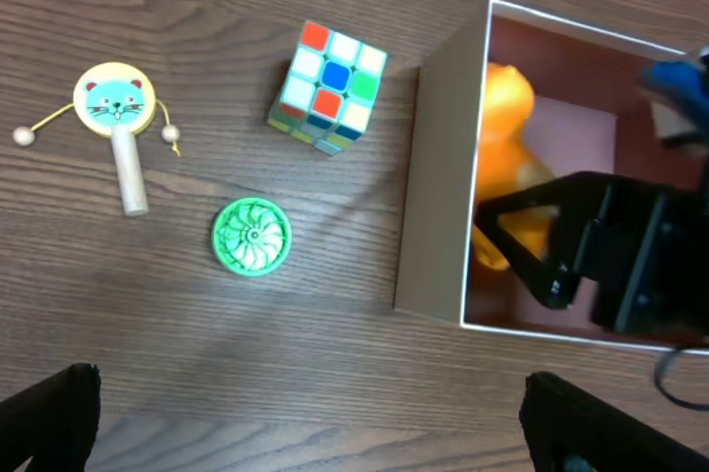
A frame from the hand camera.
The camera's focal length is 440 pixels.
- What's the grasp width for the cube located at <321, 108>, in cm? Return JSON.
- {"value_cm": 5.6}
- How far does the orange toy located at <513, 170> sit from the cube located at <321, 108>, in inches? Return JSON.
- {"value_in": 5.2}
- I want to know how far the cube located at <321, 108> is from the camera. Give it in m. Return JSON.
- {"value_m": 0.263}
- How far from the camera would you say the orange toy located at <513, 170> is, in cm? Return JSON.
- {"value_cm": 28.3}
